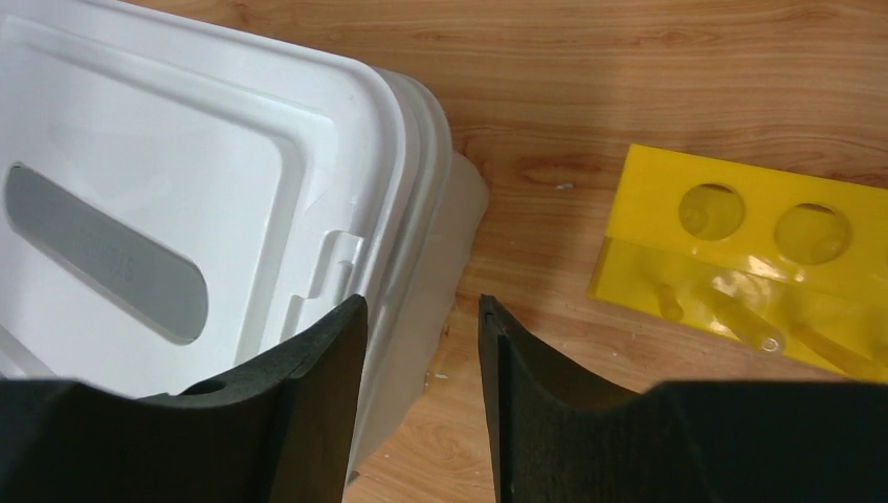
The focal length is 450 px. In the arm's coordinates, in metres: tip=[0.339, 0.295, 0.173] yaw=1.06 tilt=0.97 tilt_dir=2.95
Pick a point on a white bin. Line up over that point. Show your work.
White bin: pixel (239, 182)
Where the gripper would land: (528, 287)
Error right in the picture ≈ -0.066 m
Error up in the picture ≈ 0.043 m
Picture right, in the arm's axes = (cos(yaw), sin(yaw)) = (cos(1.06), sin(1.06)) = (0.489, 0.872)
Picture up, in the arm's axes = (-sin(yaw), cos(yaw)) = (-0.872, 0.489)
Move = error right * picture right + error up * picture up = -0.066 * (0.489, 0.872) + 0.043 * (-0.872, 0.489) = (-0.070, -0.037) m
New position = tip + move = (0.339, 0.295) + (-0.070, -0.037) = (0.269, 0.258) m
Distance to move = sqrt((-0.070)^2 + (-0.037)^2) = 0.079 m
Lined up before moving (within 0.02 m)? 0.079 >= 0.02, so no
